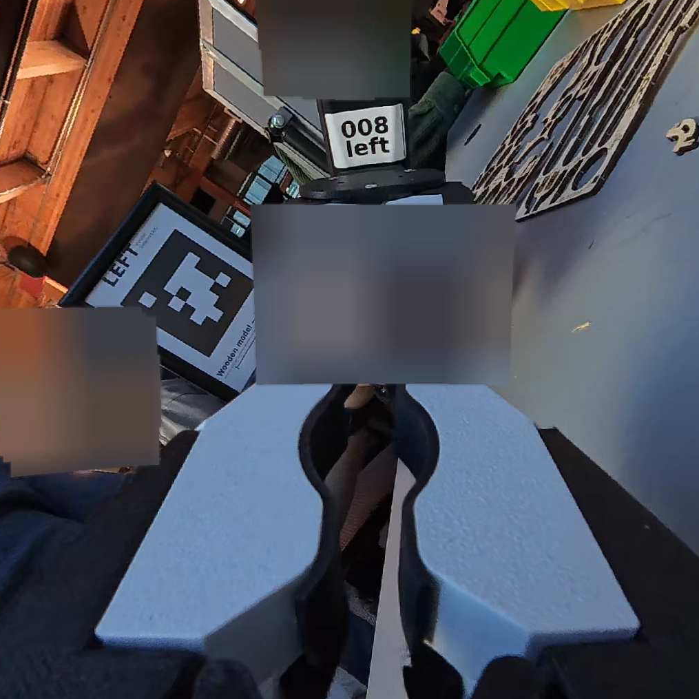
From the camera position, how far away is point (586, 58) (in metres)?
0.437

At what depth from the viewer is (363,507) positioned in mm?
521

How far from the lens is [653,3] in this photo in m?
0.352

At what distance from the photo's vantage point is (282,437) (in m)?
0.093

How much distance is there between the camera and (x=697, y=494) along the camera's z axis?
0.128m
